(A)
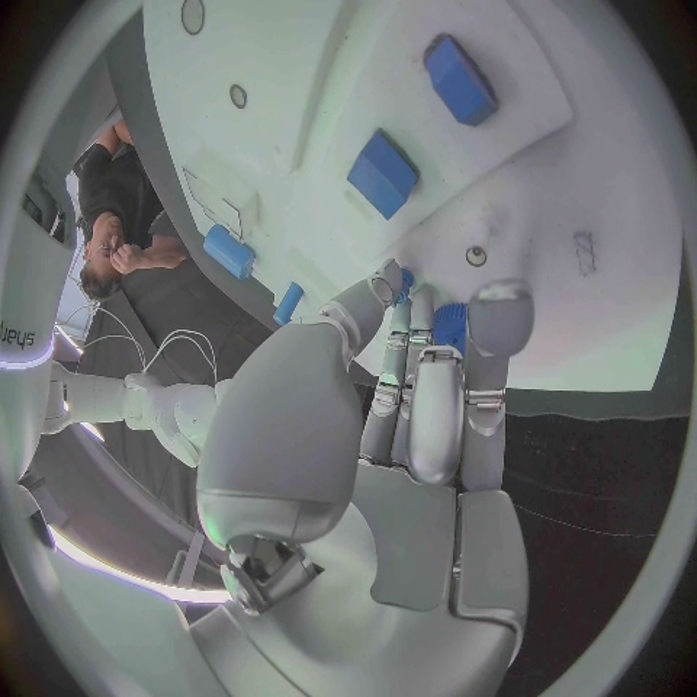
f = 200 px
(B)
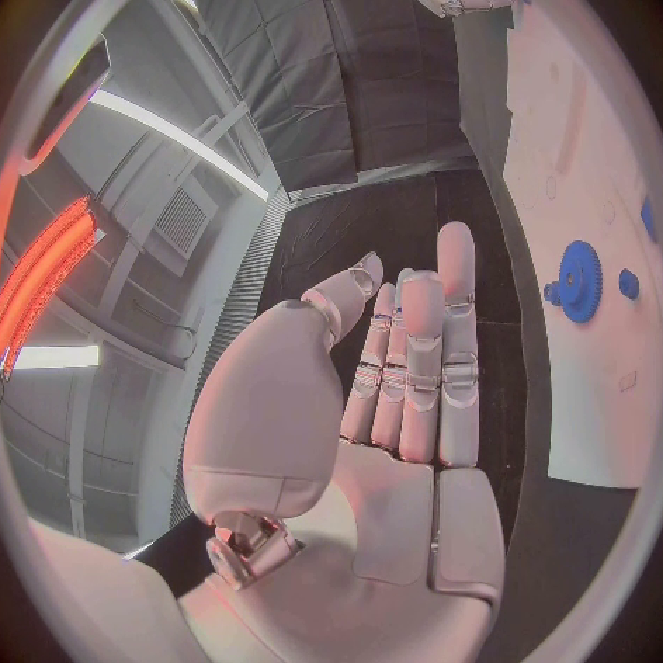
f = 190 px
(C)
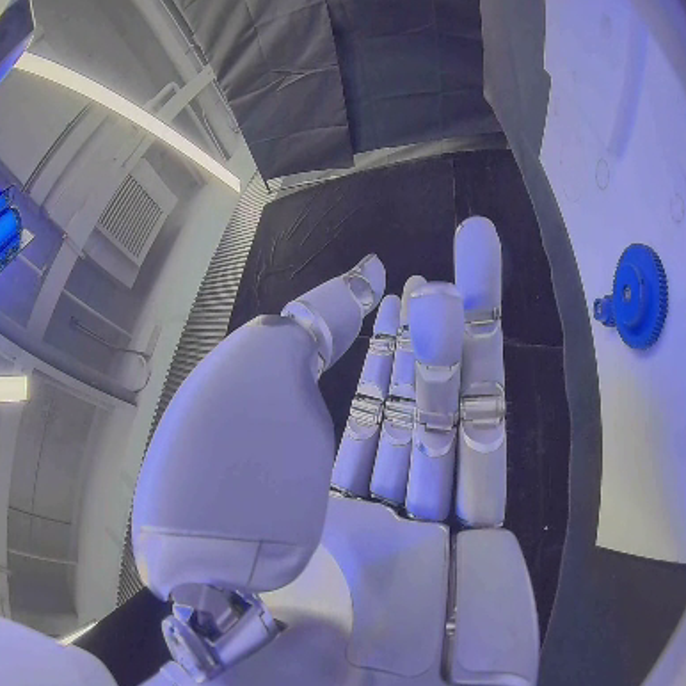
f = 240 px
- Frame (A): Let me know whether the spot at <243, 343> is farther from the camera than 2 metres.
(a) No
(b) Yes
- (a)
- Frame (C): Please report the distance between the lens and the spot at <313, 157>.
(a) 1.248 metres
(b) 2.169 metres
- (a)
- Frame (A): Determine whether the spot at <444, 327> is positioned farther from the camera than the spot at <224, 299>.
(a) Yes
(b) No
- (b)
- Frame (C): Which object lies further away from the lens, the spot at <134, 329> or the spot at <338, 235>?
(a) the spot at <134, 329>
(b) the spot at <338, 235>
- (a)
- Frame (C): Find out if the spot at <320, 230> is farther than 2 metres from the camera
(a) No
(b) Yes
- (a)
